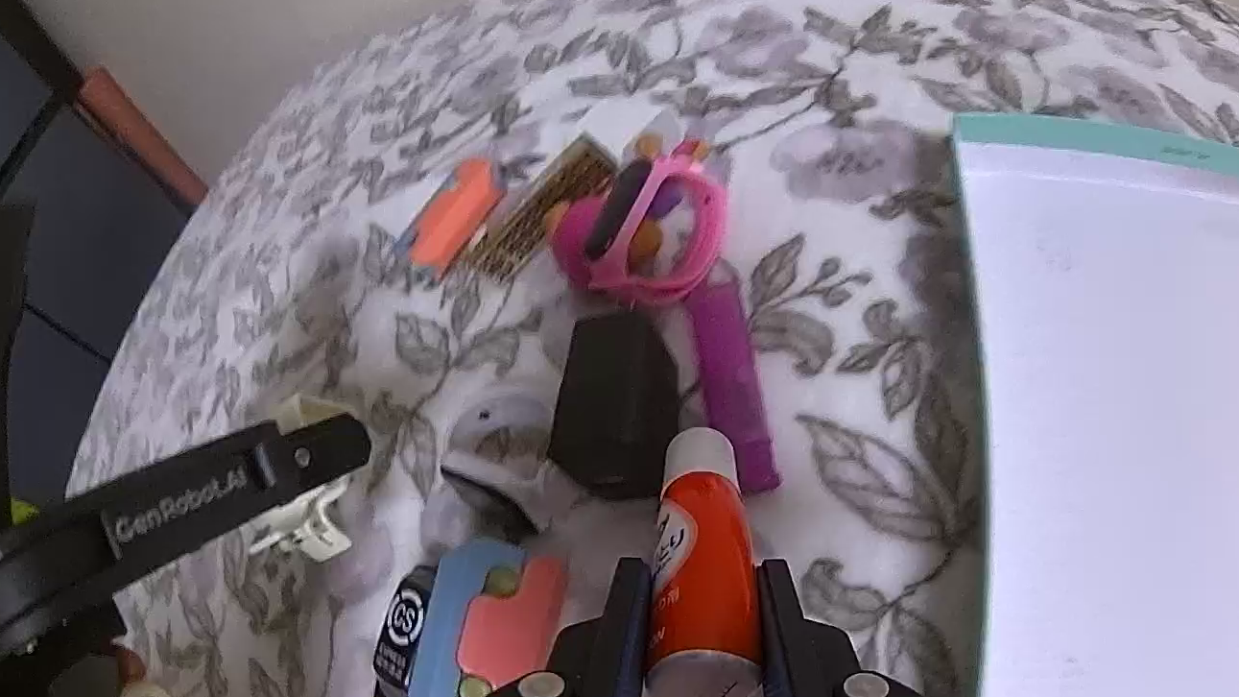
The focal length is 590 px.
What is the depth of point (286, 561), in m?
0.235
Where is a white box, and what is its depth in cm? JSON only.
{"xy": [1193, 436], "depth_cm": 14.8}
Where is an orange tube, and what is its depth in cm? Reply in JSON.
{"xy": [704, 579], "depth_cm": 10.4}
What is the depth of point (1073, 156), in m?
0.190
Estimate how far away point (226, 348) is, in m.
0.337
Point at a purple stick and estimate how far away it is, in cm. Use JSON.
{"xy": [733, 376], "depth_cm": 20.0}
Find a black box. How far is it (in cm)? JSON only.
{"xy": [611, 416], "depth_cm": 16.9}
